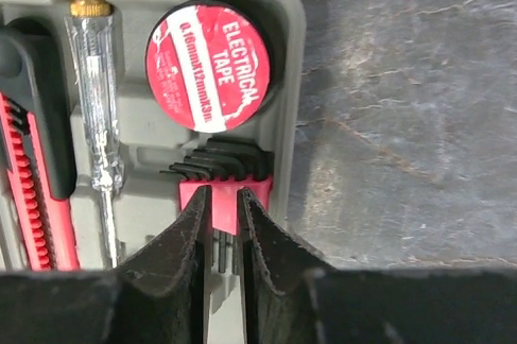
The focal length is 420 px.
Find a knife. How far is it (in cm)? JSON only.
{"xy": [24, 147], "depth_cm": 15.9}
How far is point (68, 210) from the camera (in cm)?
17.1
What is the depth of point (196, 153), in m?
0.153
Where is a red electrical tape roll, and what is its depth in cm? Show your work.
Location: (210, 67)
Edge pixels: (208, 4), (208, 132)
Size in the image = 132 - 4 = 128 px
True size: about 4.1 cm
Depth = focal length * true size / size in the image = 420 * 4.1 / 128 = 13.5 cm
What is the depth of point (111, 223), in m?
0.171
